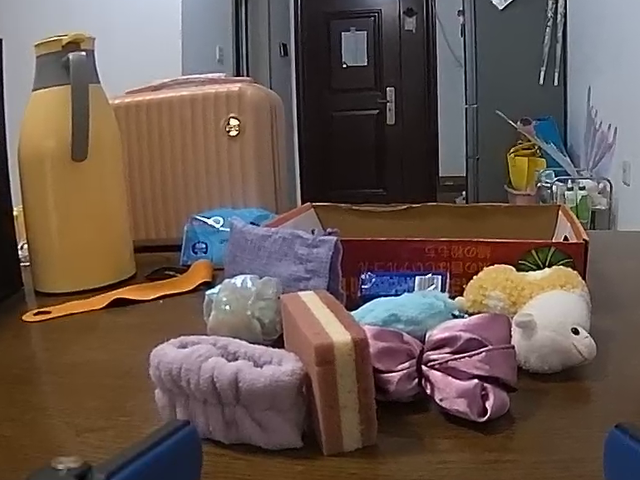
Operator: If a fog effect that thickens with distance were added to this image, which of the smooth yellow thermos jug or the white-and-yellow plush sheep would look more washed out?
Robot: The smooth yellow thermos jug.
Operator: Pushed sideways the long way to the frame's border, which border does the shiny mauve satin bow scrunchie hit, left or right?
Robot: Left.
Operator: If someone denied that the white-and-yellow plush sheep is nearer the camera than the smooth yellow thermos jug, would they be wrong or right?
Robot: Wrong.
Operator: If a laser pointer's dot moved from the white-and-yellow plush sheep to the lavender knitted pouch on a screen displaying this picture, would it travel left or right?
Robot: Left.
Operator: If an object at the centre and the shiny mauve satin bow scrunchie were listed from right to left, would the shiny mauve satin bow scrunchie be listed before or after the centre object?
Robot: Before.
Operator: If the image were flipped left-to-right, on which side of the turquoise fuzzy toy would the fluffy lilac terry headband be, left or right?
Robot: Right.
